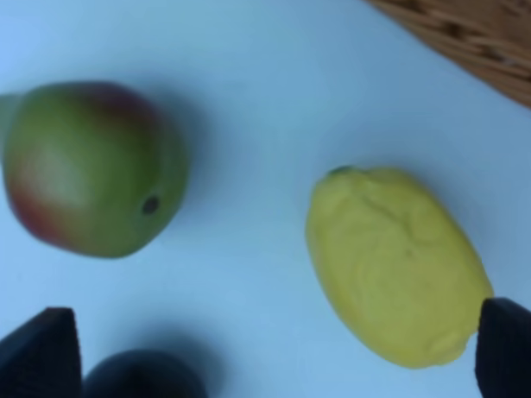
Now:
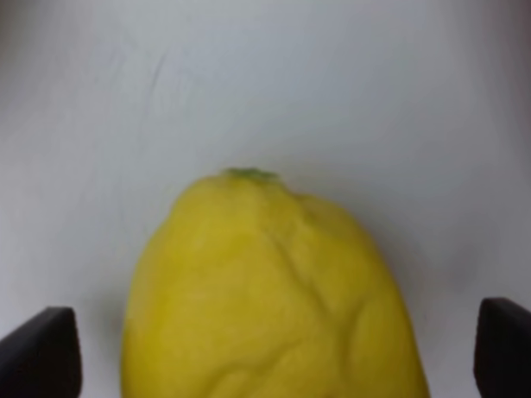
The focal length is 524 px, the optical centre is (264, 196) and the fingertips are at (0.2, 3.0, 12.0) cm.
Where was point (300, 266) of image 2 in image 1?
[376, 201]
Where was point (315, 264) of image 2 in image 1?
[383, 198]
